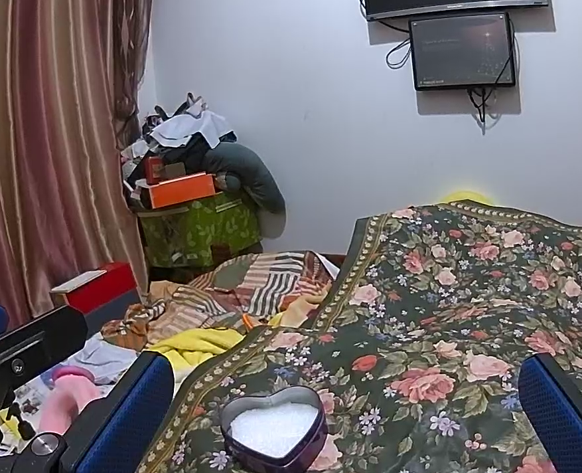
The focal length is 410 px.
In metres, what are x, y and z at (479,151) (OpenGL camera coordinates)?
(0.726, 0.335, -1.455)

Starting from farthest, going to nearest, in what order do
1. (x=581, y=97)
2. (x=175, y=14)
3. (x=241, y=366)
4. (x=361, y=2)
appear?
(x=175, y=14) → (x=361, y=2) → (x=581, y=97) → (x=241, y=366)

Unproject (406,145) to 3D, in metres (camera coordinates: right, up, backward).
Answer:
(0.467, 0.376, -1.606)

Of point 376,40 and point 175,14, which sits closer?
point 376,40

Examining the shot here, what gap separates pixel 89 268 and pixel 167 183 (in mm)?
584

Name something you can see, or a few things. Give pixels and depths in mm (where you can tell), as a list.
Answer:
- heart-shaped tin (274, 432): 345 mm
- floral bedspread (488, 309)

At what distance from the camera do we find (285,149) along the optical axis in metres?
1.906

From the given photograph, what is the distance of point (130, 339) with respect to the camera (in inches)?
35.90

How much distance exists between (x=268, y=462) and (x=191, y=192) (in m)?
1.481

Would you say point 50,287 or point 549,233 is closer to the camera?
point 549,233

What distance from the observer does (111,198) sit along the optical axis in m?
1.836

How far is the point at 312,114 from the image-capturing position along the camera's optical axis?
1788 mm

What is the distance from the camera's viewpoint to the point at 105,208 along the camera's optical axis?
5.988 feet

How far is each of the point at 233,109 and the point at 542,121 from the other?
1.429 meters

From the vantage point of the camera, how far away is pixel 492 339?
0.477 metres

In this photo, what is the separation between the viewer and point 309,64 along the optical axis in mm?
1720

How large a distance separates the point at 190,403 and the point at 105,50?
202.0 cm

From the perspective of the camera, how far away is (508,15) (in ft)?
3.998
